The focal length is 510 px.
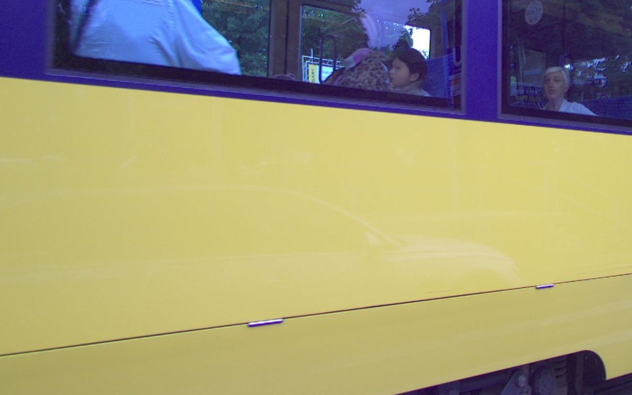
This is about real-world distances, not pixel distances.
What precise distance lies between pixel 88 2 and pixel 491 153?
1587 millimetres

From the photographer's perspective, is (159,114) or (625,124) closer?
(159,114)

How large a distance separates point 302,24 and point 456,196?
3.07 ft

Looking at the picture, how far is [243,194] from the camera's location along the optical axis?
1.62 m

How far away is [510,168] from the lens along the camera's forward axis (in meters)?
2.21

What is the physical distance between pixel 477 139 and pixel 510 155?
209 millimetres

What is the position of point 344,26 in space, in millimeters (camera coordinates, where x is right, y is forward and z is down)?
(140, 2485, -816)

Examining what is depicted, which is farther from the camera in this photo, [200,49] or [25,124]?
[200,49]

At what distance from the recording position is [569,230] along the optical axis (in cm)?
237

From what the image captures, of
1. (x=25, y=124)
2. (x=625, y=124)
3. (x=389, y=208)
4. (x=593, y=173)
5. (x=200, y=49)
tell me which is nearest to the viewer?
(x=25, y=124)

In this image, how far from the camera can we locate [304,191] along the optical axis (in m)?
1.75

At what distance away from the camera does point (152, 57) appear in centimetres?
162

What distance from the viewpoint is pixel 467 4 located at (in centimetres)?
205

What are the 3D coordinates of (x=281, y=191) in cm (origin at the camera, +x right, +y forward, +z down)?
(-11, 171, -2)

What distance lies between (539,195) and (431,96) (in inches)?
26.8

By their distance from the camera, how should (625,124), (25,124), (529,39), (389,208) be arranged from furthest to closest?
(625,124)
(529,39)
(389,208)
(25,124)

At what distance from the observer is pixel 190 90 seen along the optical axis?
5.33ft

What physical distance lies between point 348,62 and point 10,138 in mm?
1642

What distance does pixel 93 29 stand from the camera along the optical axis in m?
1.50

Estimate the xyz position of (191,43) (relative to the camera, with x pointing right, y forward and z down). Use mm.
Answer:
(-380, 1604, -459)

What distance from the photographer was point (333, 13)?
2.44 meters

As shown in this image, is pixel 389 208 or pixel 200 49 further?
pixel 389 208

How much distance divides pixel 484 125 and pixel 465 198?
0.33 metres
